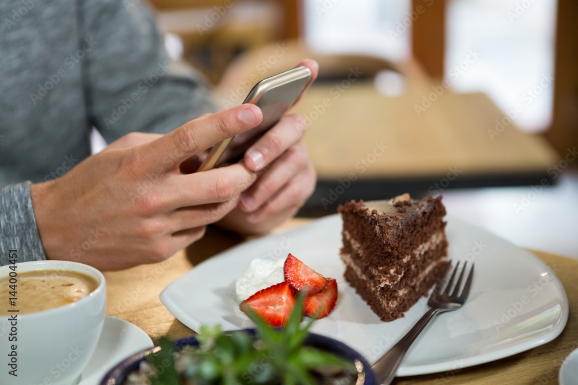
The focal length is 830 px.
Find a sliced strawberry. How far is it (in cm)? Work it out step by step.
Pixel: (271, 304)
Edge pixels: (239, 307), (294, 301)
Span in pixels = sqrt((294 - 239)**2 + (307 - 301)**2) = 55 px
Actual span ~ 3.5 cm
Depth = focal length * actual span / span in pixels = 830 * 3.5 / 55 = 52.8 cm
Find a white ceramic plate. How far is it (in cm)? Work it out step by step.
Pixel: (452, 336)
Edge pixels: (172, 284), (565, 310)
Span in pixels = sqrt((565 - 172)**2 + (310 - 284)**2) = 394 px
Actual span ~ 26.5 cm
Depth = focal length * actual span / span in pixels = 830 * 26.5 / 394 = 55.8 cm
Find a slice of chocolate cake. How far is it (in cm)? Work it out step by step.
Pixel: (393, 251)
Edge pixels: (382, 320), (403, 194)
Span in pixels = sqrt((403 - 382)**2 + (320 - 194)**2) = 128 px
Actual span ~ 9.1 cm
Depth = focal length * actual span / span in pixels = 830 * 9.1 / 128 = 59.0 cm
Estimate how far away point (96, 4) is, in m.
0.789
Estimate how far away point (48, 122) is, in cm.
77.3
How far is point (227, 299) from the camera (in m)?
0.577
